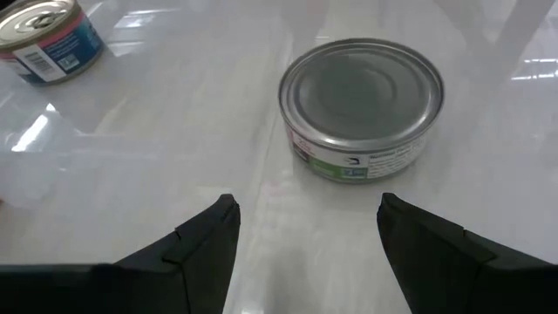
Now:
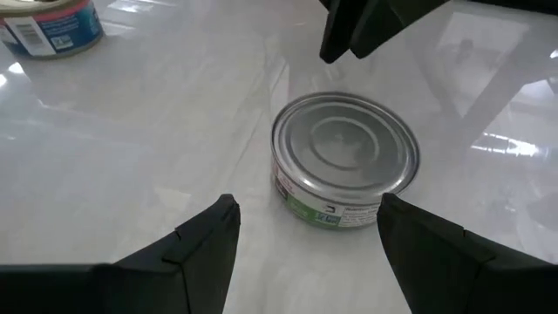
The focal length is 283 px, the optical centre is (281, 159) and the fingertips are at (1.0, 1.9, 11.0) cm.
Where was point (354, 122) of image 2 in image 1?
[364, 67]
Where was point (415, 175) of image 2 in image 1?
[441, 108]
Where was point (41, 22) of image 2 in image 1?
[45, 47]
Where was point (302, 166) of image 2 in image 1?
[317, 124]
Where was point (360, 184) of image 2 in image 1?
[380, 130]
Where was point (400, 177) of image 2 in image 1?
[424, 114]
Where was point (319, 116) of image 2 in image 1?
[325, 69]
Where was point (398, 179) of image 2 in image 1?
[421, 116]
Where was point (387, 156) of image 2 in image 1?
[406, 95]
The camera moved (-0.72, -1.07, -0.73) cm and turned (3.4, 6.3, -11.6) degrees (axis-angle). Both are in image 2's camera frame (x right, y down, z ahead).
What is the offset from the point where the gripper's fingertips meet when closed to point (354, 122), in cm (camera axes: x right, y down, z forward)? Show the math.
Same point in image 1: (364, 67)
Lens distortion: small
Without the rotation = (364, 67) rotated by (-3.4, -6.3, 11.6) degrees = (345, 102)
Disparity in y = 102 - 122 = -20 px
Pixels from centre = 102 - 159 = -57 px
Depth = (focal length * move down - pixels from centre * move ahead) / disparity = (283 * (-1.07) - (-57) * (-0.73)) / (-20) = (-302.81 - 41.61) / (-20) = -344.42 / (-20) = 17.2 cm
Right of the camera = (x - centre x) * depth / focal length = (354 - 281) * 17.2 / 283 = 4.4 cm
Down from the camera = (y - centre y) * depth / focal length = (122 - 159) * 17.2 / 283 = -2.2 cm
From the fingertips = (right, down, depth) - fingertips = (4.4, -2.2, 17.2) - (1.0, 1.9, 11.0) = (3.4, -4.1, 6.2) cm
Between the fingers? no
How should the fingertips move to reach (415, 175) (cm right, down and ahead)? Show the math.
Same point in image 1: (441, 108)
Lens distortion: small
Without the rotation = (441, 108) rotated by (-3.4, -6.3, 11.6) degrees = (406, 155)
Disparity in y = 155 - 175 = -20 px
Pixels from centre = 155 - 159 = -4 px
Depth = (focal length * move down - pixels from centre * move ahead) / disparity = (283 * (-1.07) - (-4) * (-0.73)) / (-20) = (-302.81 - 2.92) / (-20) = -305.73 / (-20) = 15.3 cm
Right of the camera = (x - centre x) * depth / focal length = (415 - 281) * 15.3 / 283 = 7.2 cm
Down from the camera = (y - centre y) * depth / focal length = (175 - 159) * 15.3 / 283 = 0.9 cm
From the fingertips = (right, down, depth) - fingertips = (7.2, 0.9, 15.3) - (1.0, 1.9, 11.0) = (6.2, -1.0, 4.3) cm
Between the fingers? no
